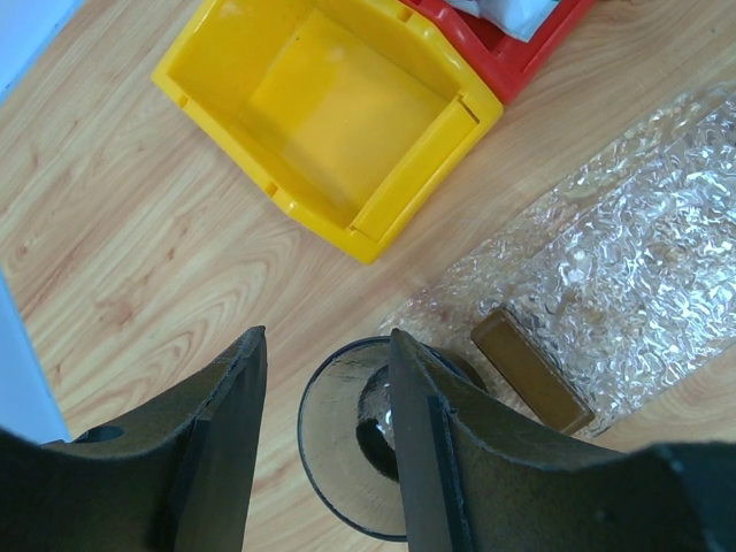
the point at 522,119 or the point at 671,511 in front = the point at 671,511
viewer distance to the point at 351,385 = 9.6 in
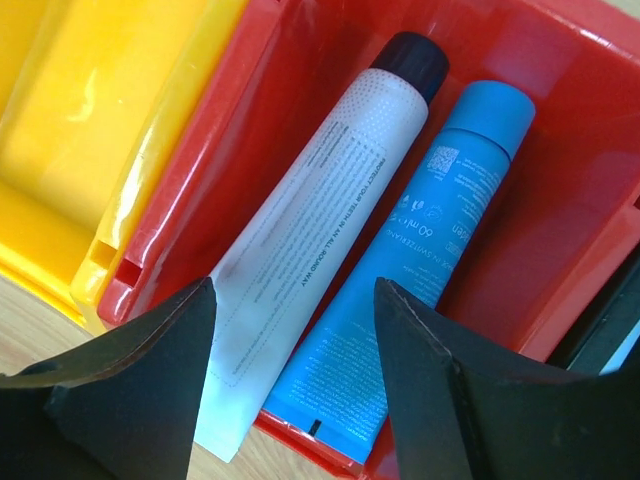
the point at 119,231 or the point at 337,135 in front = the point at 119,231
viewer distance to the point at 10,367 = 8.5 in
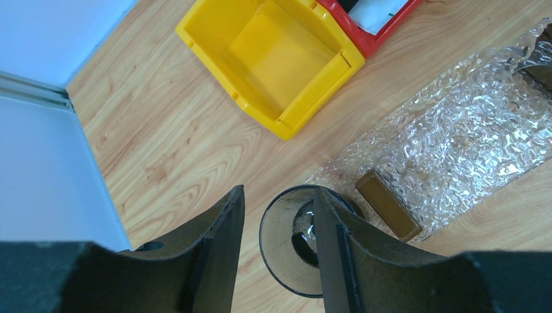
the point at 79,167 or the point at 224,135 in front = the point at 224,135
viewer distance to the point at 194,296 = 2.4 in
